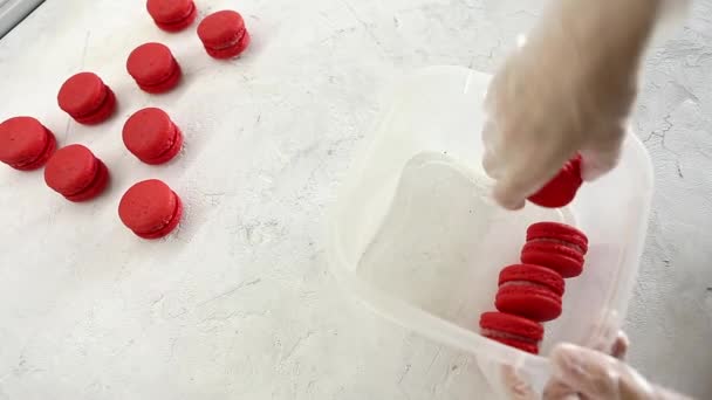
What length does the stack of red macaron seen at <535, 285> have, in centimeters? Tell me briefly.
Approximately 9.4 centimeters.
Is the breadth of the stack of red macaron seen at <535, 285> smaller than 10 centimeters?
yes
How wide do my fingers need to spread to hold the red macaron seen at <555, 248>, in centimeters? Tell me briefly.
roughly 4.2 centimeters
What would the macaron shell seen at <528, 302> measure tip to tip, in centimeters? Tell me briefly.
I make the macaron shell seen at <528, 302> about 4.5 centimeters.
